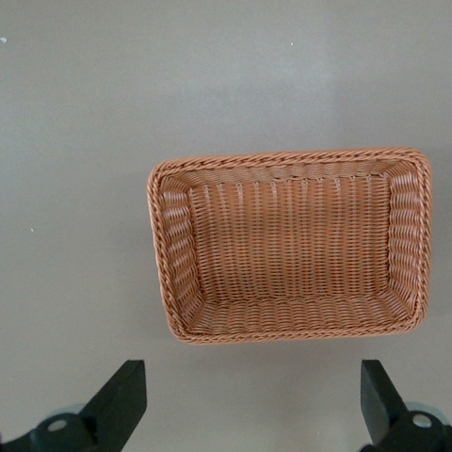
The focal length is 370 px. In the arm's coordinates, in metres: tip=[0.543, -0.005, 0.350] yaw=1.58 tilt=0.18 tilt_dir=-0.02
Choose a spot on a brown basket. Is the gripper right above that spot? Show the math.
Brown basket: at (281, 245)
Spot straight below the gripper: (270, 209)
Error right in the picture: about 0.014 m
Error up in the picture: about -0.051 m
Picture right, in the arm's axes = (cos(yaw), sin(yaw)) = (cos(1.58), sin(1.58)) = (-0.009, 1.000)
Picture up, in the arm's axes = (-sin(yaw), cos(yaw)) = (-1.000, -0.009)
Move = error right * picture right + error up * picture up = 0.014 * (-0.009, 1.000) + (-0.051) * (-1.000, -0.009) = (0.051, 0.014) m
Target = tip + move = (0.543, -0.005) + (0.051, 0.014) = (0.594, 0.009) m
Length of the move = sqrt(0.051^2 + 0.014^2) = 0.053 m
Lined up (within 0.02 m)? 0.053 >= 0.02, so no
